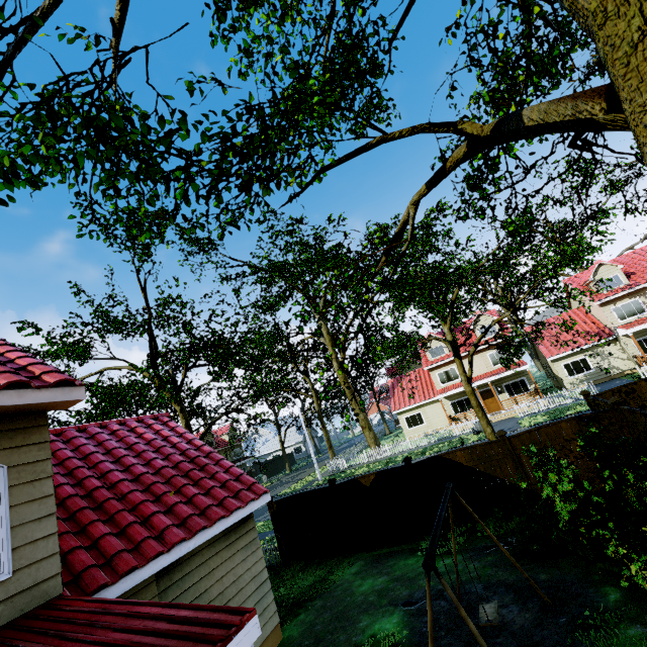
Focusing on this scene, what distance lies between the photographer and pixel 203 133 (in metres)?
2.77

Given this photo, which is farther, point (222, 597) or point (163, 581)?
point (222, 597)

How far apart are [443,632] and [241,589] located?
452 centimetres

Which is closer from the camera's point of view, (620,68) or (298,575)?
(620,68)

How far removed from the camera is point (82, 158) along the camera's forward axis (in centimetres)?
234

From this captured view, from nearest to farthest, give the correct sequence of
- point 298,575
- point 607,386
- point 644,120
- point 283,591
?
point 644,120, point 283,591, point 298,575, point 607,386

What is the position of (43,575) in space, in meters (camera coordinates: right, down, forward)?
(-3.62, 3.27, 4.19)

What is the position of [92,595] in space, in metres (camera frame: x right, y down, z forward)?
(-3.83, 4.51, 5.36)

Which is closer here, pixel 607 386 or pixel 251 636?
pixel 251 636

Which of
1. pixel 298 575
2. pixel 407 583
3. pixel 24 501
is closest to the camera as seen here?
pixel 24 501

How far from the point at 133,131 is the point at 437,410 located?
113 feet

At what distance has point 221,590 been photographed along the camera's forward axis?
726 cm

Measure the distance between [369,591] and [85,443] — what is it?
8.34m

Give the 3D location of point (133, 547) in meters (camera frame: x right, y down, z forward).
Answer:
(-3.50, 4.13, 5.97)

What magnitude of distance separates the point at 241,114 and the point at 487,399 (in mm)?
32392

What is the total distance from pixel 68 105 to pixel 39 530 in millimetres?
8854

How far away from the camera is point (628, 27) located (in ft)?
5.02

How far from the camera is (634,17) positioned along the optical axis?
4.95 feet

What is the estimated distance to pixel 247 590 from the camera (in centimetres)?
779

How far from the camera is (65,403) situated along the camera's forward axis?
4.95 metres

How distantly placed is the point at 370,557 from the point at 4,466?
34.3 ft

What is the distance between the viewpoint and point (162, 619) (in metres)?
3.18

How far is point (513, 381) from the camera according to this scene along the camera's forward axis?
2930 cm
